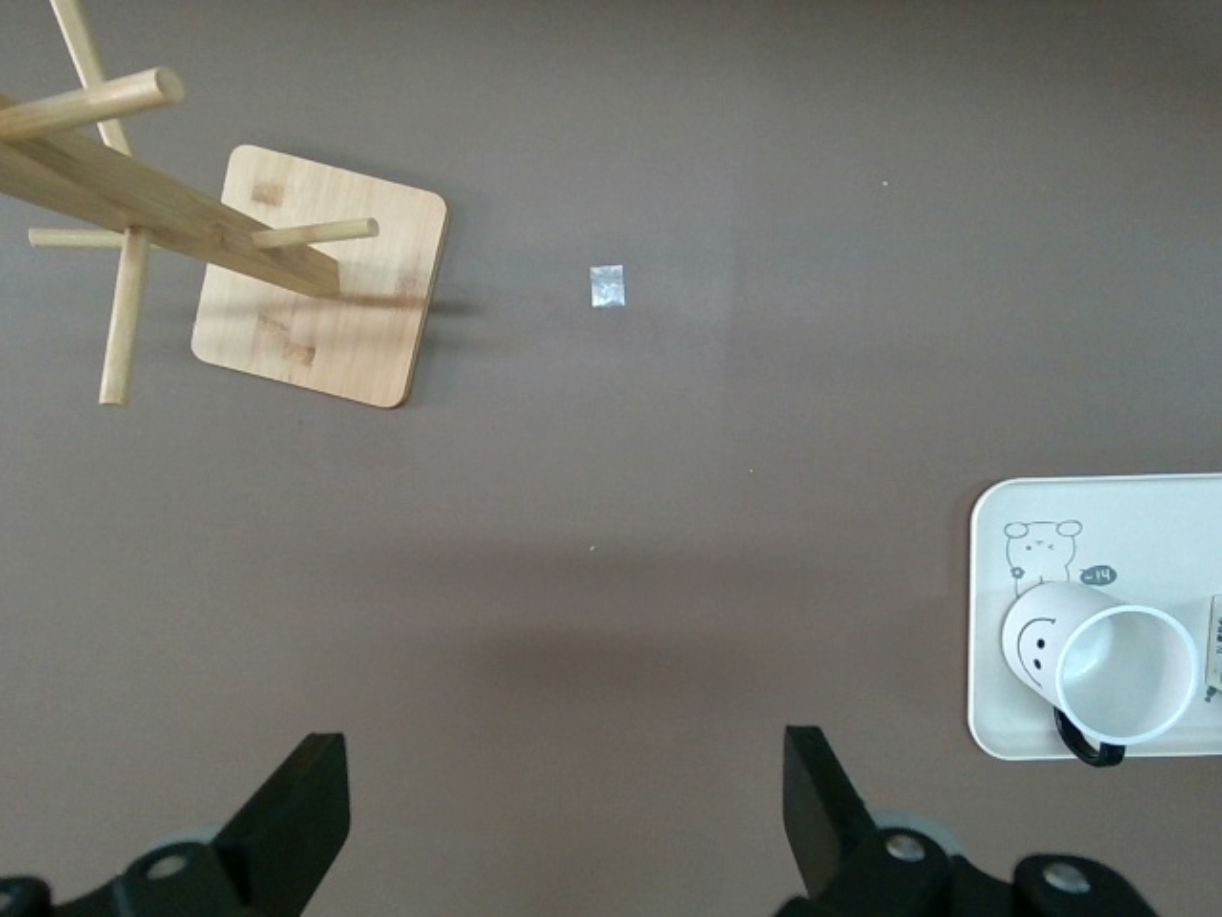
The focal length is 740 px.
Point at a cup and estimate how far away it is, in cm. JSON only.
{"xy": [1114, 663], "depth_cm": 55.3}
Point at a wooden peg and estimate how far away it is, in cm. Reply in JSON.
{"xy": [146, 90], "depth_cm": 21.4}
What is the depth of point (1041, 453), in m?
0.557
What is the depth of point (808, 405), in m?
0.555
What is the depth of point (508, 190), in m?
0.542
